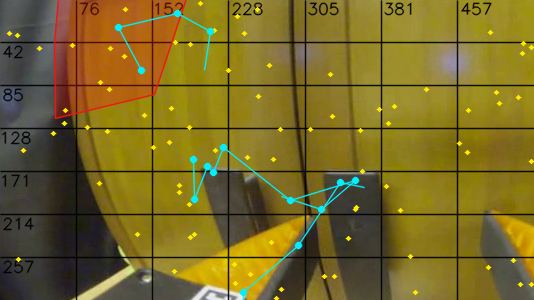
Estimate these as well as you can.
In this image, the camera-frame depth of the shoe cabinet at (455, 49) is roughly 15 cm.
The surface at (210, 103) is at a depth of 24 cm.
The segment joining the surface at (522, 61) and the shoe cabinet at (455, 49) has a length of 4 cm.
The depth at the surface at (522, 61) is 13 cm.
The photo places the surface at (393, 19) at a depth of 16 cm.
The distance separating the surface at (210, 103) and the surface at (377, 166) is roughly 13 cm.
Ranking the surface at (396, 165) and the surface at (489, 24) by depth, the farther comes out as the surface at (396, 165).
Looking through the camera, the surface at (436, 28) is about 15 cm away.
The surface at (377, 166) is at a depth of 19 cm.
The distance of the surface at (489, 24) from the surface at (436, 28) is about 3 cm.
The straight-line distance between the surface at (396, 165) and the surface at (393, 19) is 10 cm.
